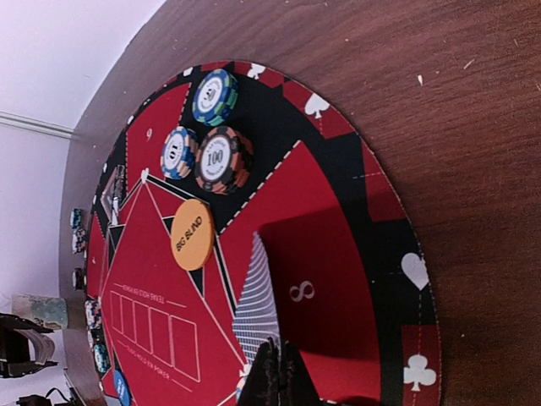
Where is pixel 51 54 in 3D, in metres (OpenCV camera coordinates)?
(-0.468, -0.306, 0.418)

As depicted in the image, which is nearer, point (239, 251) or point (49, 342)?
point (239, 251)

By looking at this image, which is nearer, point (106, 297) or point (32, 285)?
point (106, 297)

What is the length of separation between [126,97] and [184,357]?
1.137ft

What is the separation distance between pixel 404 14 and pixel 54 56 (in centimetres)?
64.9

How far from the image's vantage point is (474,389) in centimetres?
7.5

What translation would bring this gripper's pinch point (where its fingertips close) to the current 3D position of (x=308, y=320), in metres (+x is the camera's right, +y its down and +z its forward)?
(0.014, 0.001, 0.033)

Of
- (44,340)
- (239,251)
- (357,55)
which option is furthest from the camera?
(44,340)

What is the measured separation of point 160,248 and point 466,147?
0.716ft

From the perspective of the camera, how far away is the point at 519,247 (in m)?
0.08

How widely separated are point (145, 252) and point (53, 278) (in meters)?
0.64

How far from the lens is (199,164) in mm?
174

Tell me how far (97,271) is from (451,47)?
0.43 m

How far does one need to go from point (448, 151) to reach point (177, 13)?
0.35 metres

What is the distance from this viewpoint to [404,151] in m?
0.11

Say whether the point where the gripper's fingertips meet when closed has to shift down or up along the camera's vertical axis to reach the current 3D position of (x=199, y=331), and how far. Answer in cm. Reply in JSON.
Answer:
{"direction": "down", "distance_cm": 3.4}

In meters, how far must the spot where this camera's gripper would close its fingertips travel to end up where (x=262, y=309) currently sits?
0.03

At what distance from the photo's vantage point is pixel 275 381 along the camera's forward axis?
0.07 meters

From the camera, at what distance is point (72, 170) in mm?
578

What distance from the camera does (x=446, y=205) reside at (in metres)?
0.10

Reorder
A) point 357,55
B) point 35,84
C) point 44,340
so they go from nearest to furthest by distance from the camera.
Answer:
1. point 357,55
2. point 44,340
3. point 35,84

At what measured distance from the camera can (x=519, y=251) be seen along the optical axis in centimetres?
7.5

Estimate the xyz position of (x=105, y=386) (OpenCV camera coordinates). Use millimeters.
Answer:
(-247, 270, 308)

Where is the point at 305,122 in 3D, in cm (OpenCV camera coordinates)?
(1.6, -4.0, 14.2)

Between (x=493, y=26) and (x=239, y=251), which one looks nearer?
(x=493, y=26)

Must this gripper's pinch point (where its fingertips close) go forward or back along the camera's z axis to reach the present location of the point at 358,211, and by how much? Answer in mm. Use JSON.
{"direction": "forward", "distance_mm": 26}

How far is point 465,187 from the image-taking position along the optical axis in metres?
0.09
